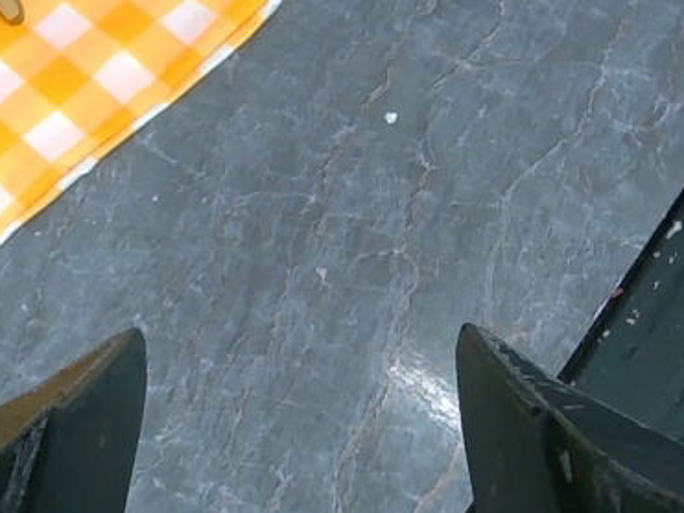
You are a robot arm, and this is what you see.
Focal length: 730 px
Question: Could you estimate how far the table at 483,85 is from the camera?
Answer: 41.4 centimetres

